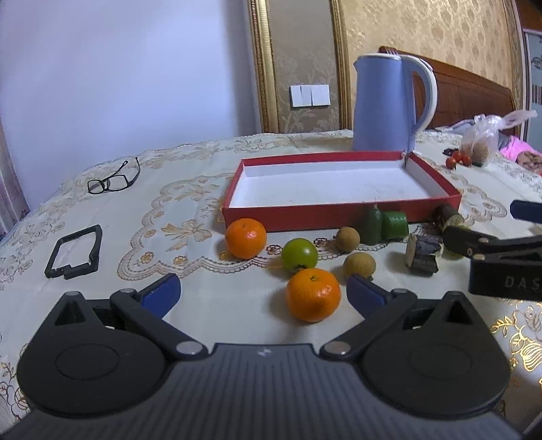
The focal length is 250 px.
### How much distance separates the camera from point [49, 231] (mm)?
355 millimeters.

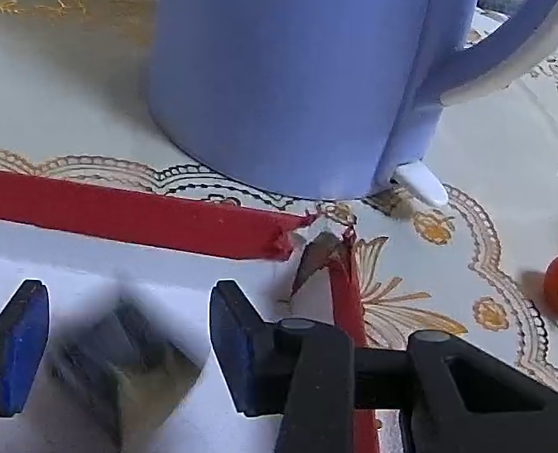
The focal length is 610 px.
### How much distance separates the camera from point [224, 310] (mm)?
124 millimeters.

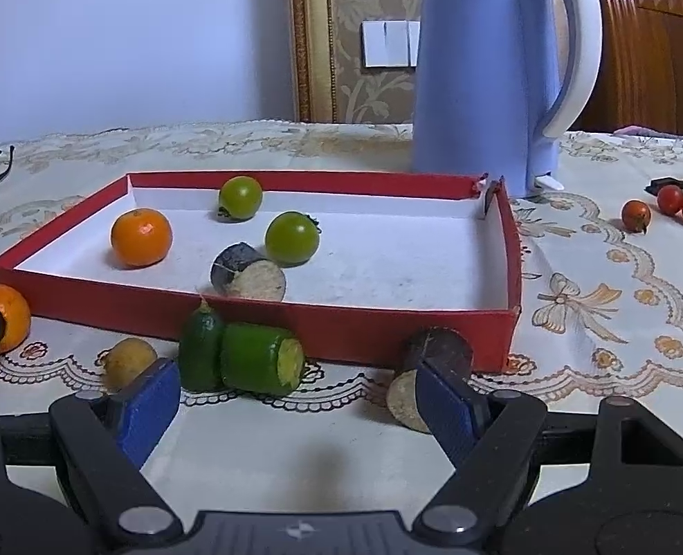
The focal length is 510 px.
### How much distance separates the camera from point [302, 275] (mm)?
330 millimeters.

